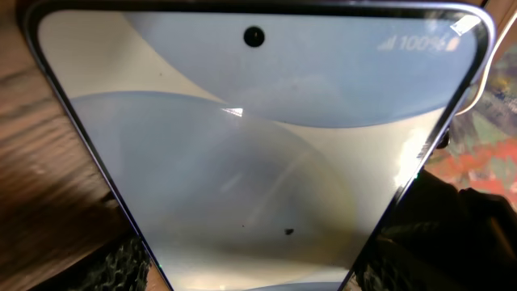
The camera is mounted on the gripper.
In the picture from the camera on the wrist, what's the up/down difference between the phone and the gripper's direction line (cm)?
Up 5.5 cm.
